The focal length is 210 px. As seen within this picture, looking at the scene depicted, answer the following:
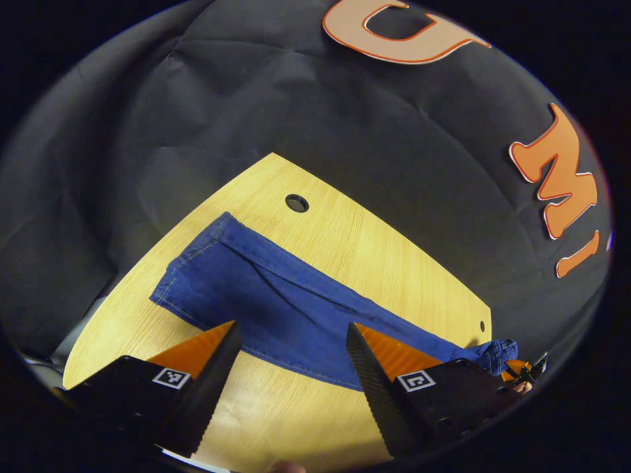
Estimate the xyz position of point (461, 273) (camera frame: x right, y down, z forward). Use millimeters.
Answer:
(491, 136, 572)

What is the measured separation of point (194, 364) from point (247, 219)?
0.314 metres

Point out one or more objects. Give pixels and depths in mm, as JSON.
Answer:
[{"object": "wooden table", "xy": [388, 255], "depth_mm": 482}]

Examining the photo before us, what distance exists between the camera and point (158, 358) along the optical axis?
0.068 metres

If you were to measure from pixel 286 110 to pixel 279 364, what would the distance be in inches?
20.20

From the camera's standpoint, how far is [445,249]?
1.737 ft

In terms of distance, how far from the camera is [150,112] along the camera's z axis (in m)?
0.263

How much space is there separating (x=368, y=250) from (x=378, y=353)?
1.224 ft

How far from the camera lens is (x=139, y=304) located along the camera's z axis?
185mm

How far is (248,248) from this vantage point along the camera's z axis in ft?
1.001

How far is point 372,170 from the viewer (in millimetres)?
429

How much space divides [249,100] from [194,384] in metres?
0.496

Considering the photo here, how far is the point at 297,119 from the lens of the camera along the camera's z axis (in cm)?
37.8

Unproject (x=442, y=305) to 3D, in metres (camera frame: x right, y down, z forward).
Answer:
(0.365, 0.215, 0.487)

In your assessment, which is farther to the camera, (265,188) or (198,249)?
(265,188)

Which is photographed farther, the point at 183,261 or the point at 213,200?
the point at 213,200

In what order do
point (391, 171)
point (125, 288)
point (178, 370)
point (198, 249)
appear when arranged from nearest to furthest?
1. point (178, 370)
2. point (125, 288)
3. point (198, 249)
4. point (391, 171)

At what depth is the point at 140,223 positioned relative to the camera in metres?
0.470
